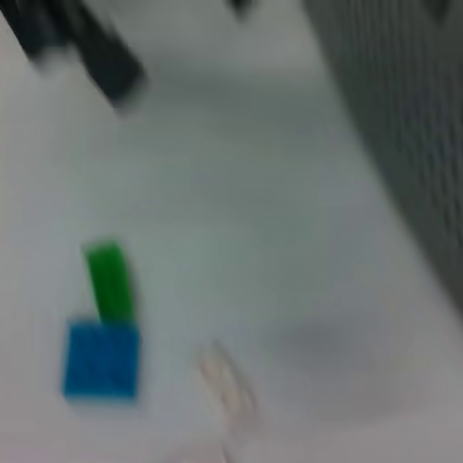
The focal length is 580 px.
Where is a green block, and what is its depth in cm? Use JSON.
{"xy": [105, 260], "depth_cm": 25.7}
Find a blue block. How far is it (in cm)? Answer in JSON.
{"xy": [103, 349], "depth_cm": 24.3}
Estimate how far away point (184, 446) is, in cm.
23.9
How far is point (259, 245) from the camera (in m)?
0.271
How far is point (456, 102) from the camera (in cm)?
20.6
